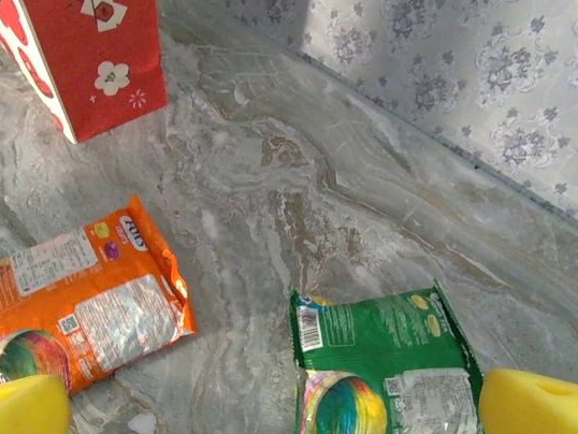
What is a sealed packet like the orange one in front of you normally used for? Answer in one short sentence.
It is normally used to hold a product and keep it protected until it is opened.

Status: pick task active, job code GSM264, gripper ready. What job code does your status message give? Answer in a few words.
Job code GSM264.

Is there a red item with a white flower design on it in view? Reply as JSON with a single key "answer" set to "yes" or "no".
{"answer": "yes"}

Determine the left-right offset of the green packet at [383, 378] from the fingertips. Give it in inches.
Right by 3.0 in.

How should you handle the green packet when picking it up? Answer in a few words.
Grip gently, without crushing or tearing it.

